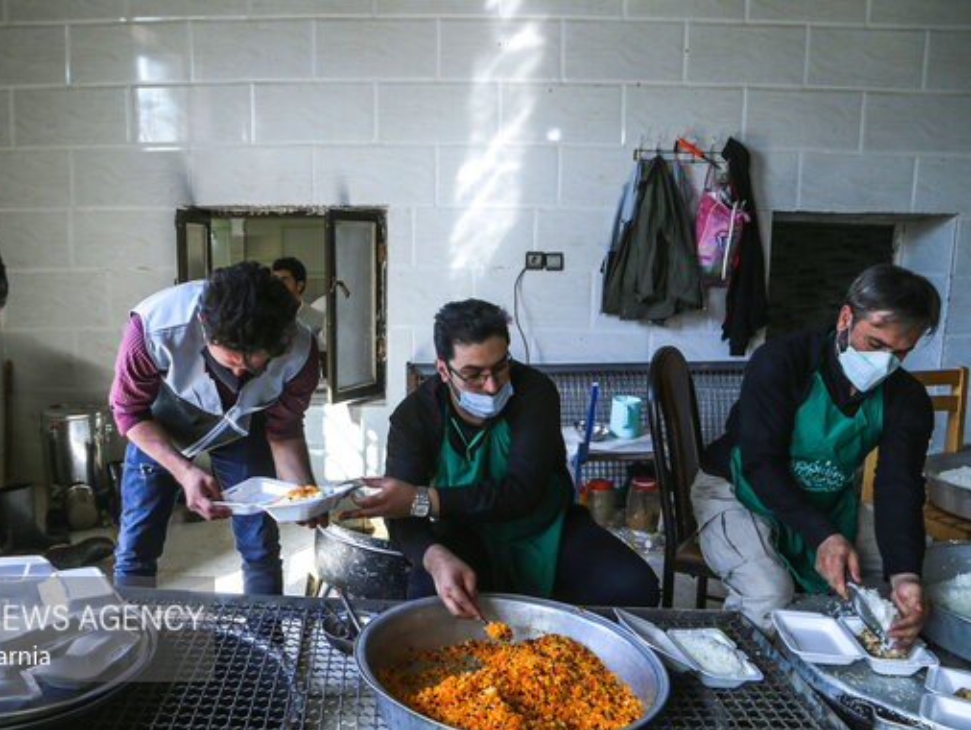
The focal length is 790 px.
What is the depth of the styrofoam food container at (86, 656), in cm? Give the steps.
Opposite edges: (53, 686), (133, 631)
Actual size ≈ 14.2 cm
Size in the image = √((133 − 53)² + (686 − 631)²) = 97 px
Depth = focal length × actual size / size in the image = 790 × 14.2 / 97 = 115.6 cm
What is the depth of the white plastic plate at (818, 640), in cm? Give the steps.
Opposite edges: (772, 614), (865, 656)
Actual size ≈ 17.3 cm
Size in the image = √((865 − 772)² + (656 − 614)²) = 102 px
Depth = focal length × actual size / size in the image = 790 × 17.3 / 102 = 134.0 cm
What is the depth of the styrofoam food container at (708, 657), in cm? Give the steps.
Opposite edges: (666, 633), (762, 680)
Actual size ≈ 16.9 cm
Size in the image = √((762 − 666)² + (680 − 633)²) = 107 px
Depth = focal length × actual size / size in the image = 790 × 16.9 / 107 = 124.8 cm
